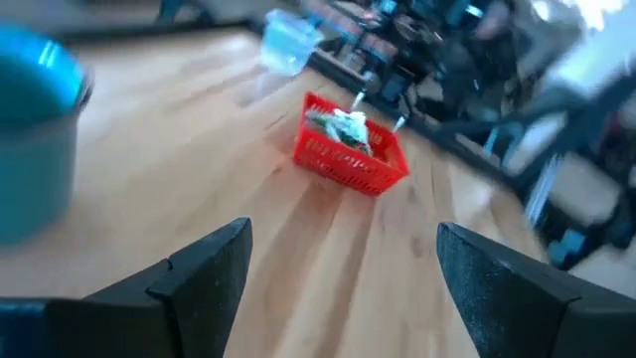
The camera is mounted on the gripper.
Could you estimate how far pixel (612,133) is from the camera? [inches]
27.5 inches
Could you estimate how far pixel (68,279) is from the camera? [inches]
7.8 inches
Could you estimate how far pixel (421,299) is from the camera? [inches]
13.0 inches
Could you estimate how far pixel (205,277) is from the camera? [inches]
2.8 inches
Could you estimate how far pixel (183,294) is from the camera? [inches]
2.5 inches
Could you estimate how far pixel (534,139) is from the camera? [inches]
28.2 inches
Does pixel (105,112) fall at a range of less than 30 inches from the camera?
yep
